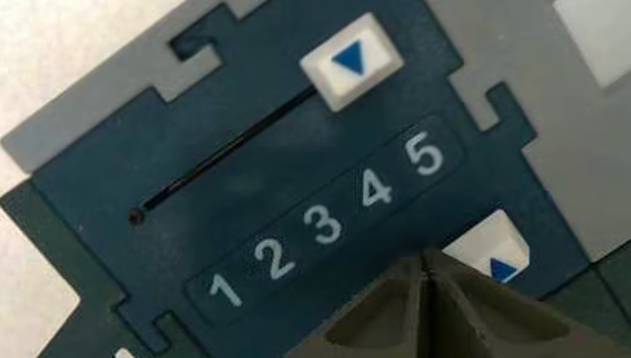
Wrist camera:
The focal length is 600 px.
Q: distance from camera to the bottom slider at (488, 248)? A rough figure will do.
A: 0.14 m
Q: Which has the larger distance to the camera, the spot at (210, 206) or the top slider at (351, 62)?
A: the spot at (210, 206)
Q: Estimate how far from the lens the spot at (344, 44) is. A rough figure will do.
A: 0.12 m
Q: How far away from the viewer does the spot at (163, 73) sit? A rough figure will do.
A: 0.14 m
